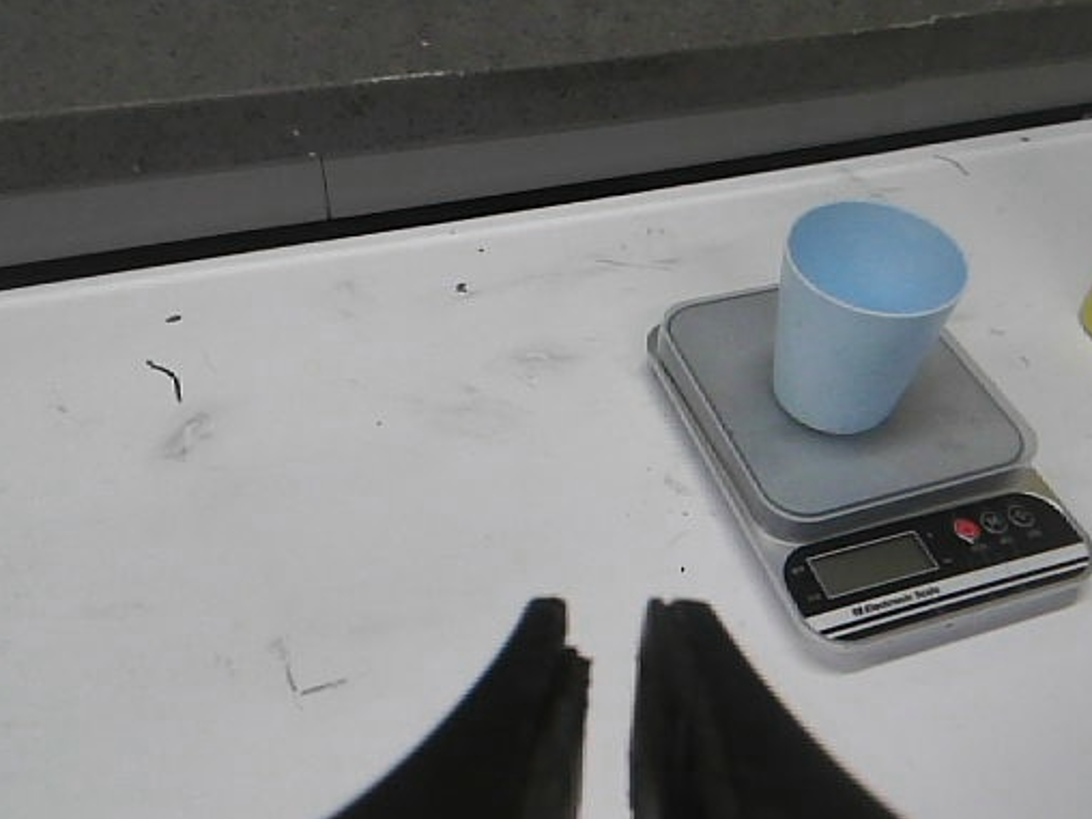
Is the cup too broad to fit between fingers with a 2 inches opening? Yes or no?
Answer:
yes
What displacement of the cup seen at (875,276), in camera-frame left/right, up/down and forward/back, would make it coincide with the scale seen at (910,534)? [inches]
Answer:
right: 0.5 inches, then down: 4.5 inches, then back: 0.2 inches
